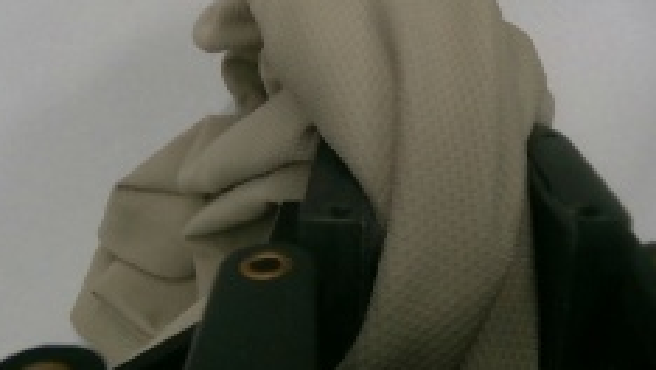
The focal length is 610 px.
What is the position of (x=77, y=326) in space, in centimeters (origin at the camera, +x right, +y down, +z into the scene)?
(-8.3, 4.7, 21.4)

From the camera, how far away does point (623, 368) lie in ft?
0.23

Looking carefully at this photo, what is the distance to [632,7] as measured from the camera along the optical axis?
26.8cm

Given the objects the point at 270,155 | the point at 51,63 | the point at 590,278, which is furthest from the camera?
the point at 51,63

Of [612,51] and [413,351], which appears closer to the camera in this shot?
[413,351]

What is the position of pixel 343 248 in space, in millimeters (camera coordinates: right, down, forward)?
(2, 8, 79)

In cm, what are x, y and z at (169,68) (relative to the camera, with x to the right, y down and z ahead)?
(-6.3, -4.7, 24.8)

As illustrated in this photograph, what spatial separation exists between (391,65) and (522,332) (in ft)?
0.14

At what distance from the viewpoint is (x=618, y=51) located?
10.29 inches

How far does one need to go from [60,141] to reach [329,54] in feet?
0.59

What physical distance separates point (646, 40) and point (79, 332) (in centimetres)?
26.0

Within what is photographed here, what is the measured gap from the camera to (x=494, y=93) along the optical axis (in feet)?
0.27

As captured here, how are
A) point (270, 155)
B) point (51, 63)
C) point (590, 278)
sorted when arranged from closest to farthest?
point (590, 278) < point (270, 155) < point (51, 63)

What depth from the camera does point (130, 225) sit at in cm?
20.4

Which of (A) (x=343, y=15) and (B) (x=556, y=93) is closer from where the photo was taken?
(A) (x=343, y=15)

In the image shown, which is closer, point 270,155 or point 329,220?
point 329,220

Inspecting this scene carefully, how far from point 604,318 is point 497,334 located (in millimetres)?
15

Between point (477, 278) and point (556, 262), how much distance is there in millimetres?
10

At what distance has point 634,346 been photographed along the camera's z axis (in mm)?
67

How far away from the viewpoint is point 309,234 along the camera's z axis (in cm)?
8.0

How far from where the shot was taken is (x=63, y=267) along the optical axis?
0.739ft

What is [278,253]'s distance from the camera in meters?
0.07

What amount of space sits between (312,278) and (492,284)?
26mm
